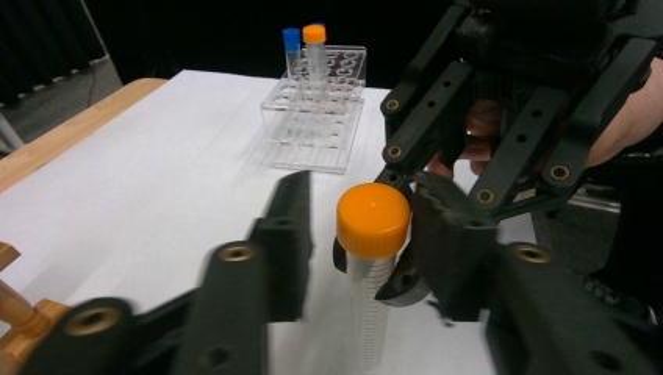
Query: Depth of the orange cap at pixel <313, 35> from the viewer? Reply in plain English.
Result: Depth: 12.5 inches.
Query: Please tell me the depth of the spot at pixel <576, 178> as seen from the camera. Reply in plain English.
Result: Roughly 4.1 inches.
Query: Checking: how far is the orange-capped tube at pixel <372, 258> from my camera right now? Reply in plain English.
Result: Around 4.0 inches.
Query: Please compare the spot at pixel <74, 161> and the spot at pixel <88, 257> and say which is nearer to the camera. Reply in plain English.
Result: the spot at pixel <88, 257>
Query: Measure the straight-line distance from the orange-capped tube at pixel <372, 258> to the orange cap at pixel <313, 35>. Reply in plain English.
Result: I get 10.8 inches.
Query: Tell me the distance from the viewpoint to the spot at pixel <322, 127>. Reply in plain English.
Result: It's about 13.5 inches away.
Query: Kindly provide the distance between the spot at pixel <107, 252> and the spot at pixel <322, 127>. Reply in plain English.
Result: My estimate is 8.7 inches.
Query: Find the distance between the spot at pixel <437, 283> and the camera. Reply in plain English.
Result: Depth: 3.1 inches.
